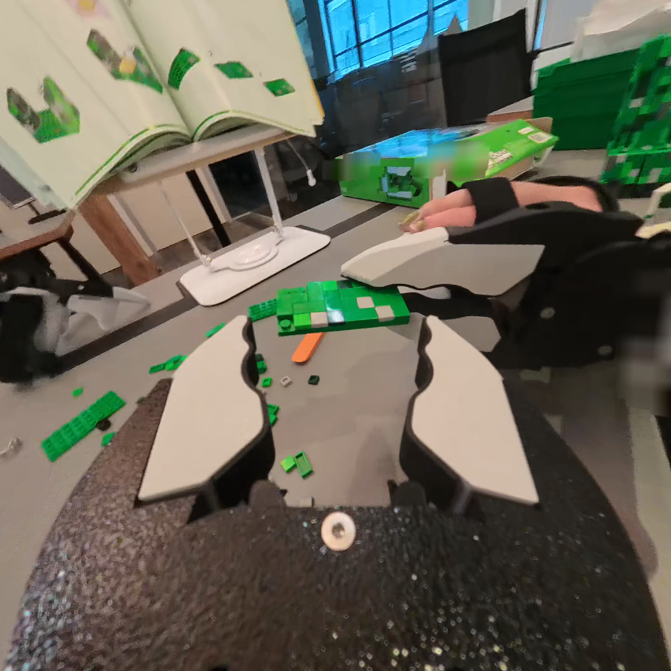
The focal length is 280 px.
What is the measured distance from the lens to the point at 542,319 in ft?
0.46

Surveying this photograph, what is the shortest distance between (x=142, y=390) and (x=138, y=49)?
1.120ft

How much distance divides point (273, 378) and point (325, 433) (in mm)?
78

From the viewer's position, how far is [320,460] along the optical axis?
7.22 inches

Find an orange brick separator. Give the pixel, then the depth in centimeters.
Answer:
[308,347], 26.3 centimeters

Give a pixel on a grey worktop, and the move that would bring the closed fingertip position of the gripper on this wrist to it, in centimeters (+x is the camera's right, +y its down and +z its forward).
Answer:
(348, 428), offset (0.8, 7.4, 5.3)

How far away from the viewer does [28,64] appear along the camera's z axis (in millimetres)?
249

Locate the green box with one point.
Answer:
[435, 159]

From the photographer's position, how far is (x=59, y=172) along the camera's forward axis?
0.27 meters

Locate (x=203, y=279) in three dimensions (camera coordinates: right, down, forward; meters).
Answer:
(-0.211, -0.090, 0.449)

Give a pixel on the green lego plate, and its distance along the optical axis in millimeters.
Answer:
(341, 312), 136 millimeters

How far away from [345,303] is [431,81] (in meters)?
4.46

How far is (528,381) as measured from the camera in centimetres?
19.2

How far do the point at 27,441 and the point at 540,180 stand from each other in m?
0.46

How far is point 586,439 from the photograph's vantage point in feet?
0.52

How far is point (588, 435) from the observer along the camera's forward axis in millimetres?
159

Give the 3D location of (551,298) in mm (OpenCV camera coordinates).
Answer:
(101, -17, 132)

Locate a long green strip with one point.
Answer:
[81, 425]

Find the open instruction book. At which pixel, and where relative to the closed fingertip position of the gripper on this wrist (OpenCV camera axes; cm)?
(152,72), offset (-18.9, -26.1, 14.5)

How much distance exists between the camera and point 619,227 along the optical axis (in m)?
0.11

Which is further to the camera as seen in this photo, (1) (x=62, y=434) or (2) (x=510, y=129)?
(2) (x=510, y=129)

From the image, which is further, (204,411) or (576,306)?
(576,306)

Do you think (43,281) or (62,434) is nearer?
(62,434)
